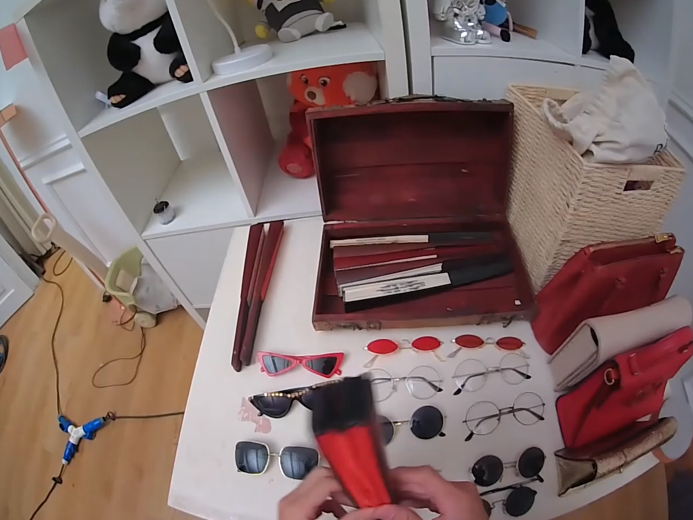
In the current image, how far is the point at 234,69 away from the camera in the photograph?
0.536 meters

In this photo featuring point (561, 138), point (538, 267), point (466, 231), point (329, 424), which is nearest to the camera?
point (329, 424)

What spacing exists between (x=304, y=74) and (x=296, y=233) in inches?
14.40

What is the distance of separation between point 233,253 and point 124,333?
50.46 inches

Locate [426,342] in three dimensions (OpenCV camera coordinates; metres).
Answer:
(0.131, 0.134, 0.528)

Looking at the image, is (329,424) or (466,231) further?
(466,231)

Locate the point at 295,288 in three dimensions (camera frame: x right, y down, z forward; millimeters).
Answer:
(-97, 54, 636)

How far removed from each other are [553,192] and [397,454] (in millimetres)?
467

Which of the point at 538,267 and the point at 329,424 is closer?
the point at 329,424

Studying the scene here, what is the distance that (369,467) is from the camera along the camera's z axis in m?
0.178

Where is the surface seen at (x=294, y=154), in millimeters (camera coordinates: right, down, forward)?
(-123, -256, 782)

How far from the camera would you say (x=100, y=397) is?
1209 millimetres

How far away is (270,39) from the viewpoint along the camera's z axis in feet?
2.175

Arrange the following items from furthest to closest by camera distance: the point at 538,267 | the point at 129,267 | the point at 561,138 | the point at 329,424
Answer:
the point at 129,267 → the point at 538,267 → the point at 561,138 → the point at 329,424

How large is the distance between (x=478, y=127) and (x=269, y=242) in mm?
522

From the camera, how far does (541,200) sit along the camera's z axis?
50.5 centimetres

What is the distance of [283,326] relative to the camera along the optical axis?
585mm

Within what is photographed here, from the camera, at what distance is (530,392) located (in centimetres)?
43.7

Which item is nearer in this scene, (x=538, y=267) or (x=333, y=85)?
(x=538, y=267)

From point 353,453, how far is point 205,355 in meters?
0.465

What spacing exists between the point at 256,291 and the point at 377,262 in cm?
23.1

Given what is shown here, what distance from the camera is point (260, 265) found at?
0.655m

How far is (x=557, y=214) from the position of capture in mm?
464
